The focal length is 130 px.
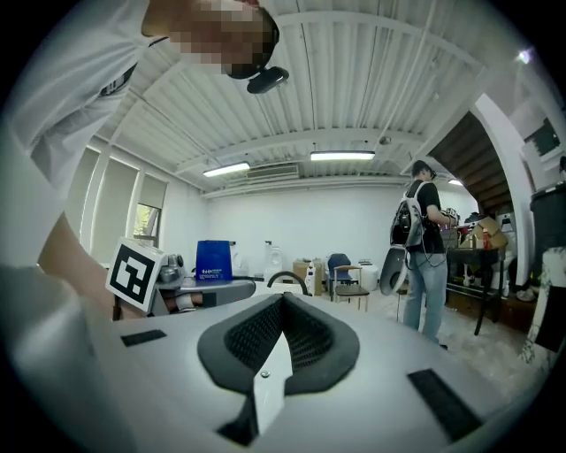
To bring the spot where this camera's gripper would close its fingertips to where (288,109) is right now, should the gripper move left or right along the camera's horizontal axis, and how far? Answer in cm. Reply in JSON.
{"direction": "right", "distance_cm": 8.0}

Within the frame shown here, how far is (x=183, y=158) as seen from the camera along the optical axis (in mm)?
2445

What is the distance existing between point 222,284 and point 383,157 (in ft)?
11.431

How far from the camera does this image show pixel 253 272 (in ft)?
11.763

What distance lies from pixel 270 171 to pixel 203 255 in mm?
3057

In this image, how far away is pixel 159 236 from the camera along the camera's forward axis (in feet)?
8.379

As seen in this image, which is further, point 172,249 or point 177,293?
point 172,249

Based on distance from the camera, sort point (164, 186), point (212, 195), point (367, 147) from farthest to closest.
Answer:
point (212, 195) > point (164, 186) > point (367, 147)

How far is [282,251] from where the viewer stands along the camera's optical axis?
3480mm

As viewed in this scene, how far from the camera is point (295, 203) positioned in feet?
11.618

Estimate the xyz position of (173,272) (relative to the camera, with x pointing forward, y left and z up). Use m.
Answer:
(0.138, 0.141, -0.059)

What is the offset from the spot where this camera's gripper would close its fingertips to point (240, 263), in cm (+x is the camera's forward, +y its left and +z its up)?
(322.1, 113.2, -88.4)

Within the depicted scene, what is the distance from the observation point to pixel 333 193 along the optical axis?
3347 millimetres

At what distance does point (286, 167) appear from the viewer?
280.4cm

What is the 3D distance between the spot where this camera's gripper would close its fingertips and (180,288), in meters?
0.120

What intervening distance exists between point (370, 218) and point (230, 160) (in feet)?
12.200

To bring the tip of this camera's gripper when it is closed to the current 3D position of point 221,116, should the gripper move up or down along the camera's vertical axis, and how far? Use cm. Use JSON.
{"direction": "up", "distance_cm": 177.1}

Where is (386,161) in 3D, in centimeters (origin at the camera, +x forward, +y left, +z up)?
(250.3, -244.6, 156.5)

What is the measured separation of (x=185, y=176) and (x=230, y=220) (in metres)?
1.811

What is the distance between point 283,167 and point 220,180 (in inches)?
79.09

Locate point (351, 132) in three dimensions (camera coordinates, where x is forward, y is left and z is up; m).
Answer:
(1.789, -1.122, 1.575)

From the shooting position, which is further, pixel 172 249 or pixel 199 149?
pixel 172 249

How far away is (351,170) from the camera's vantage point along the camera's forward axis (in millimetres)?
3095

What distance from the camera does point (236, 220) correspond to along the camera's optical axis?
3.885 meters

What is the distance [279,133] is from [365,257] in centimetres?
333.9

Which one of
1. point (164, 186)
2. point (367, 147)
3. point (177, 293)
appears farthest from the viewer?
point (164, 186)

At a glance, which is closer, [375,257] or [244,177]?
[375,257]
